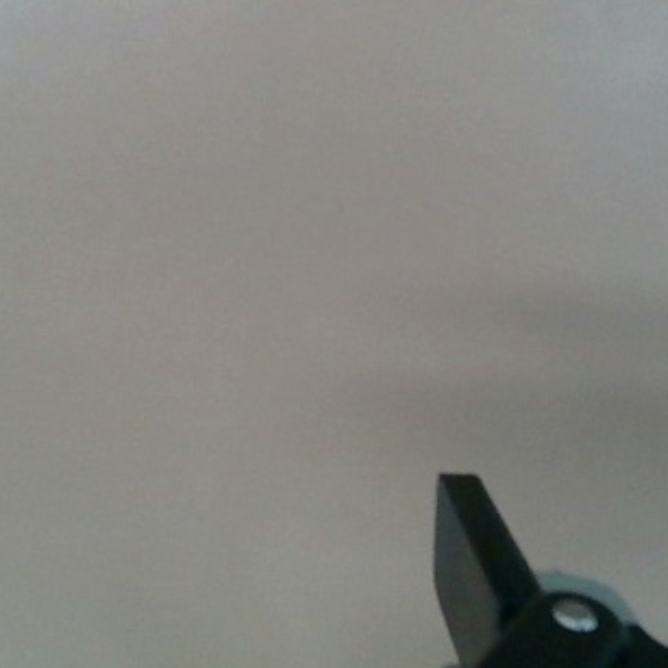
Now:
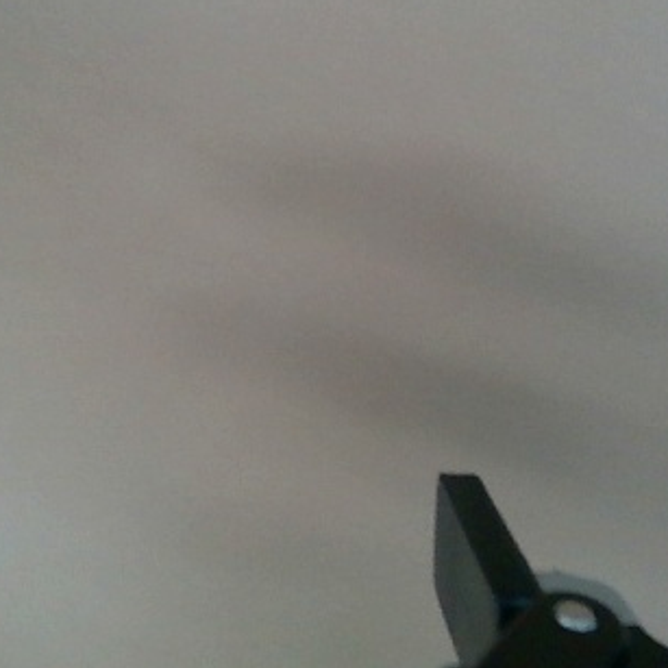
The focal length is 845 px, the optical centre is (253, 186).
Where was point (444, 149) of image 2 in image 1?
[65, 172]
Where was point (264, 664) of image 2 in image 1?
[55, 622]
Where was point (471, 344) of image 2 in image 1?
[128, 313]
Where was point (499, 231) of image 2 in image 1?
[121, 223]
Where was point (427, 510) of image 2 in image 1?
[138, 453]
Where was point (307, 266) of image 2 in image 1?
out of view
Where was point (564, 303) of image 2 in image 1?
[184, 264]
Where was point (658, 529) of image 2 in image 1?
[313, 424]
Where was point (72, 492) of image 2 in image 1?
out of view
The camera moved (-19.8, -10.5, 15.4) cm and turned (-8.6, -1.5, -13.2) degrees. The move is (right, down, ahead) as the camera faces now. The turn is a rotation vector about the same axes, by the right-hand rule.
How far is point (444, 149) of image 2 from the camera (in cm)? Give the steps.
In image 1: (65, 172)
Lens distortion: small
Without the rotation = (65, 172) rotated by (8.6, 1.5, 13.2) degrees = (108, 5)
Disparity in x = 108 - 444 = -336 px
Pixels from centre = 108 - 253 = -145 px
Depth = (focal length × move right - pixels from centre × move ahead) / disparity = (845 × (-19.8) - (-145) × 15.4) / (-336) = (-16731 - (-2233)) / (-336) = -14498 / (-336) = 43.1 cm
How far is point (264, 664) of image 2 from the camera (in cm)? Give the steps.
In image 1: (55, 622)
Lens distortion: small
Without the rotation = (55, 622) rotated by (8.6, 1.5, 13.2) degrees = (15, 421)
Disparity in x = 15 - 264 = -249 px
Pixels from centre = 15 - 253 = -238 px
Depth = (focal length × move right - pixels from centre × move ahead) / disparity = (845 × (-19.8) - (-238) × 15.4) / (-249) = (-16731 - (-3665.2)) / (-249) = -13065.8 / (-249) = 52.5 cm
